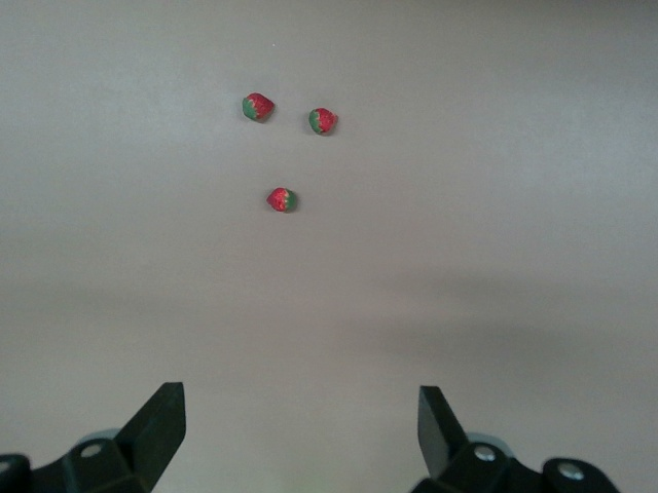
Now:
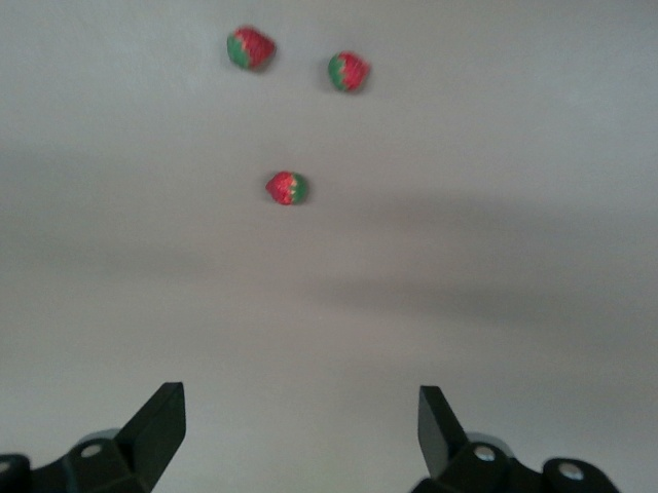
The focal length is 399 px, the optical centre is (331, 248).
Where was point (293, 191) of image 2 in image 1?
[286, 200]
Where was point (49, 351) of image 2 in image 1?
[99, 331]
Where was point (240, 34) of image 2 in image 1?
[250, 98]
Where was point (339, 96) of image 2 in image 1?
[316, 136]
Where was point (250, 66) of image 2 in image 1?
[257, 118]
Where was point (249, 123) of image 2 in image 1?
[255, 156]
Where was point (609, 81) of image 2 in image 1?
[497, 124]
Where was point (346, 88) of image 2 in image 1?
[321, 131]
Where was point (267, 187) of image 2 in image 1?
[267, 199]
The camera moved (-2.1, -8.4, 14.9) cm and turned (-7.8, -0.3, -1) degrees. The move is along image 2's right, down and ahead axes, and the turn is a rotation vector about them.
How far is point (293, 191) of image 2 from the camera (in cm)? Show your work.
Match in image 1: (286, 200)
Lens distortion: small
Corrected for the turn = (286, 200) rotated by (7.8, 0.3, 1) degrees = (288, 143)
Disparity in y = 143 - 191 = -48 px
Pixels from centre = 143 - 248 = -105 px
Depth = (focal length · move down - pixels from centre · move ahead) / disparity = (399 · (-8.4) - (-105) · 14.9) / (-48) = (-3351.6 - (-1564.5)) / (-48) = -1787.1 / (-48) = 37.2 cm
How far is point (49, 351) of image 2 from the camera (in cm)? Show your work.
Match in image 1: (99, 331)
Lens distortion: small
Corrected for the turn = (99, 331) rotated by (7.8, 0.3, 1) degrees = (105, 271)
Disparity in y = 271 - 351 = -80 px
Pixels from centre = 271 - 248 = 23 px
Depth = (focal length · move down - pixels from centre · move ahead) / disparity = (399 · (-8.4) - 23 · 14.9) / (-80) = (-3351.6 - 342.7) / (-80) = -3694.3 / (-80) = 46.2 cm
